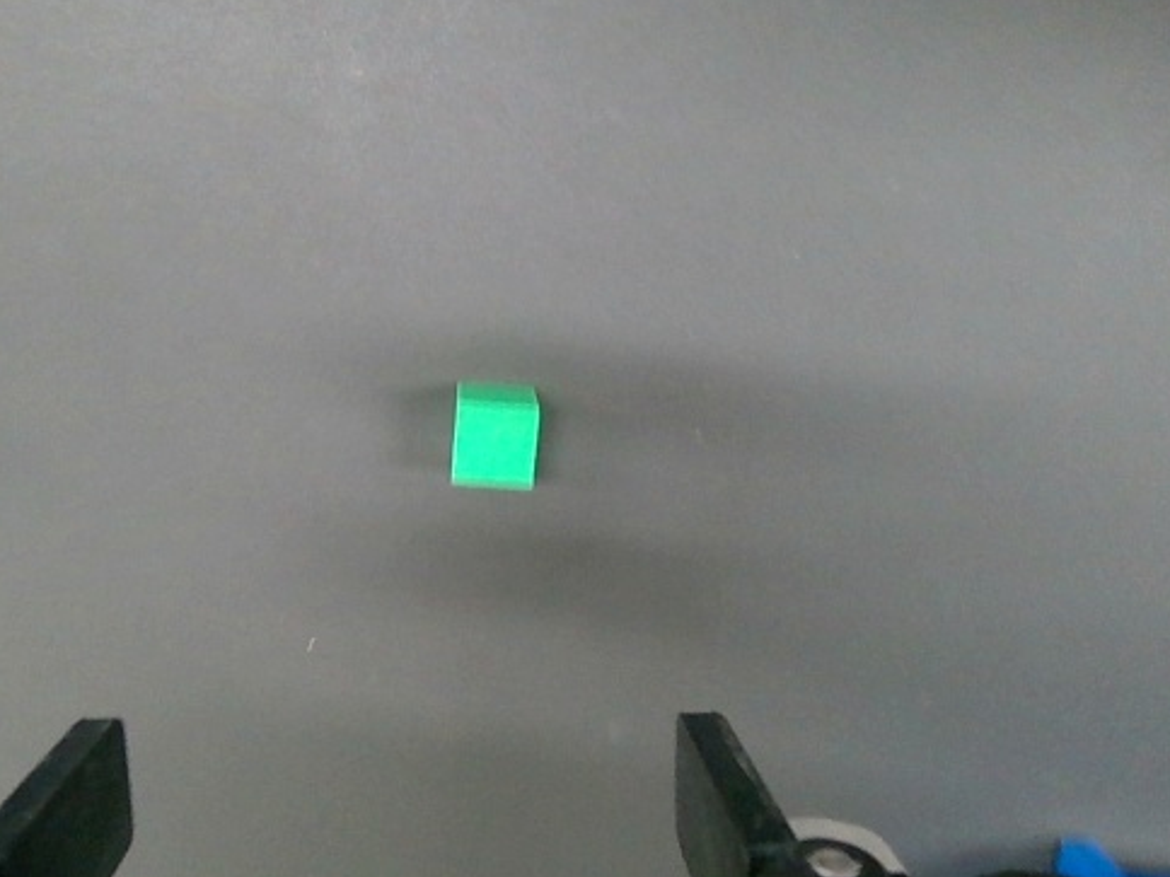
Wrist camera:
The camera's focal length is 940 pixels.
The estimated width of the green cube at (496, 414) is 35 millimeters.
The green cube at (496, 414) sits 396 millimeters from the camera.
